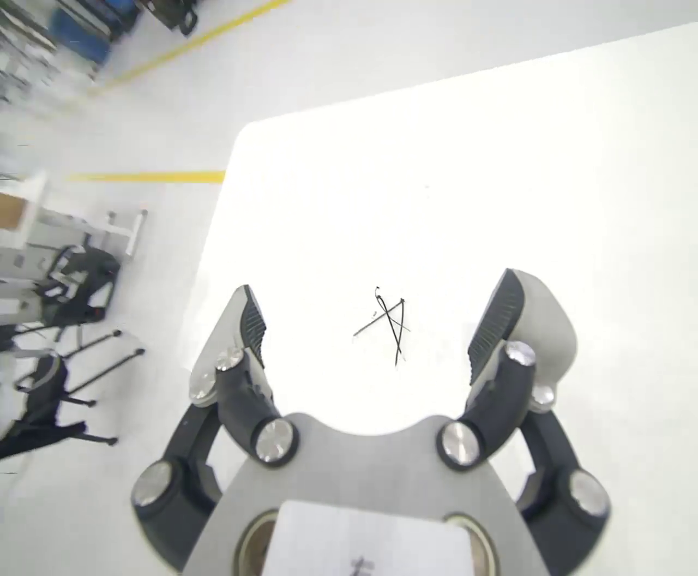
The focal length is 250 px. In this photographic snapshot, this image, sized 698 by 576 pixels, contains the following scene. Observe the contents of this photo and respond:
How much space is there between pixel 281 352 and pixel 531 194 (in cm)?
44.4

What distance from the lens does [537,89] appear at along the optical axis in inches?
12.52

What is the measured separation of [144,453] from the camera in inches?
63.04

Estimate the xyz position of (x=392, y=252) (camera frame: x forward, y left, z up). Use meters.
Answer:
(0.368, -0.034, 0.025)

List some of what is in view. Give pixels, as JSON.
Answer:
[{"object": "zip ties", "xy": [390, 325]}]

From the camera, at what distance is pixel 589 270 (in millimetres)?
261

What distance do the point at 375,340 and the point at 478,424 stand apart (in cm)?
29.7

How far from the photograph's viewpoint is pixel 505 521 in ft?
0.154

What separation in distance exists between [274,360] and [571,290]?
0.443 meters

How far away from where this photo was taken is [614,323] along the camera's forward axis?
245mm

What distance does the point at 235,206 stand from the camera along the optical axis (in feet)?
1.861

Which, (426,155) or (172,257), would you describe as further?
(172,257)

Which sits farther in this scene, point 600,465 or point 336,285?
point 336,285

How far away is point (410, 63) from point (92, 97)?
510.0cm

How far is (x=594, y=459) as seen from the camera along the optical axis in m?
0.232

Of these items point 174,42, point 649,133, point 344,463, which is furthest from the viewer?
point 174,42

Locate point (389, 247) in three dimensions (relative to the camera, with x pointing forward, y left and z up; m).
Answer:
(0.372, -0.030, 0.033)

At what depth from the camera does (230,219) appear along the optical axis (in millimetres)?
567
